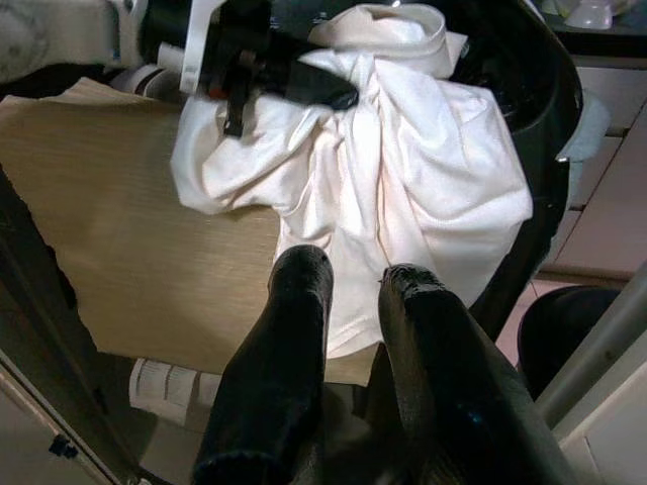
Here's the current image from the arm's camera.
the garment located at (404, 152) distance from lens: 264 mm
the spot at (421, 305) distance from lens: 75 mm
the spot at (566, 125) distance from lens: 293 mm
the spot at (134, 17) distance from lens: 225 mm
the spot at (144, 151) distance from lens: 303 mm
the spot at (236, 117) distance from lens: 250 mm
